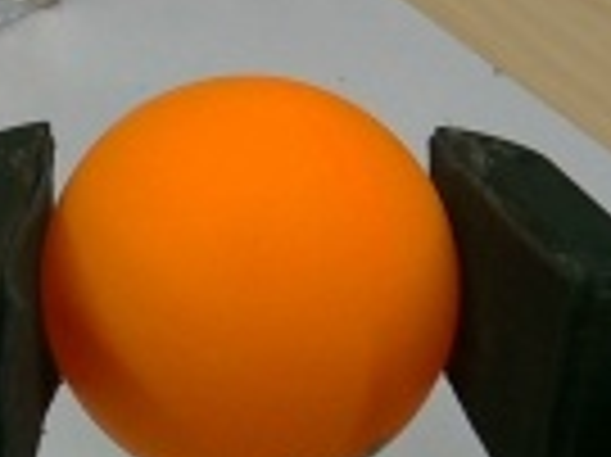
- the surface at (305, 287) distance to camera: 79mm.
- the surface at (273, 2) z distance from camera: 379mm.
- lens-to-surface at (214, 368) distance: 78mm.
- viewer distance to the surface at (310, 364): 79mm.
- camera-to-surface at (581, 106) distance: 402mm.
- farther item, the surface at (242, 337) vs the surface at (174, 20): The surface at (174, 20).
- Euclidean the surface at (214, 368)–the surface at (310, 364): 7mm.
